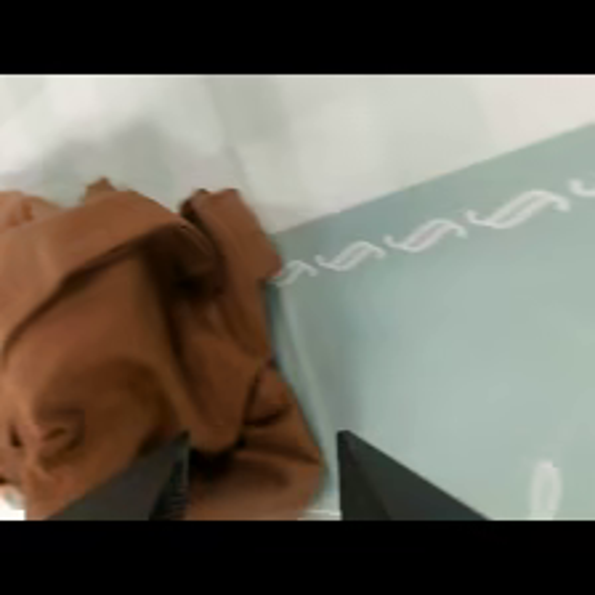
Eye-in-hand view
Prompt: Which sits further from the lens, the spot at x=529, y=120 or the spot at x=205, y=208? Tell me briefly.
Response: The spot at x=205, y=208 is further away.

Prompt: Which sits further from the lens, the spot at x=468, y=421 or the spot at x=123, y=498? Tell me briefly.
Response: The spot at x=468, y=421 is further away.

